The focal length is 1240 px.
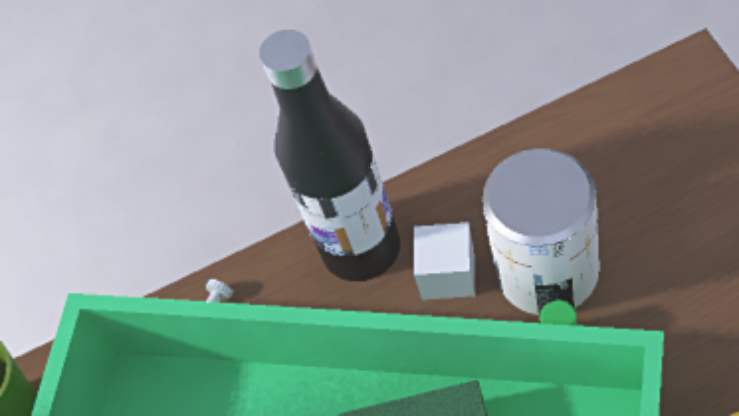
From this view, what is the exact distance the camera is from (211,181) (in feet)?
6.587

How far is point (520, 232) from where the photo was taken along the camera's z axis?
78.9 centimetres

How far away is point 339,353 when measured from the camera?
2.813 feet

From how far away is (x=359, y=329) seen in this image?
2.683 feet

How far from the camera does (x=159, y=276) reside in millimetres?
1933

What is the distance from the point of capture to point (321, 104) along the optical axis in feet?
2.524
